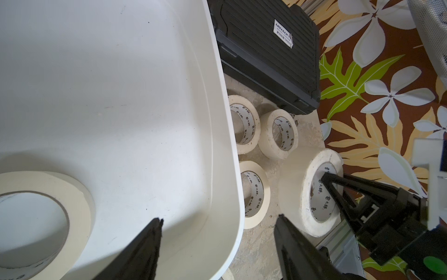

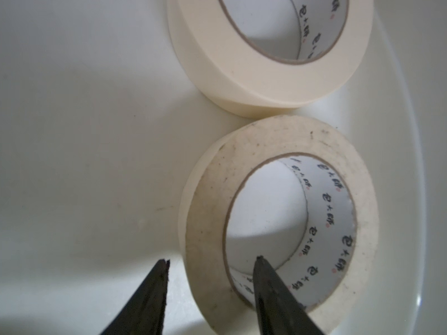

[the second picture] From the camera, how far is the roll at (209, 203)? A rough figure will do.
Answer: 0.09 m
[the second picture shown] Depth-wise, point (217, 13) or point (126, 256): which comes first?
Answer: point (217, 13)
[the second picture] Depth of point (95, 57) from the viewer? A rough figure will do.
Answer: 0.10 m
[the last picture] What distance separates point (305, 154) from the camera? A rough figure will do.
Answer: 0.10 m
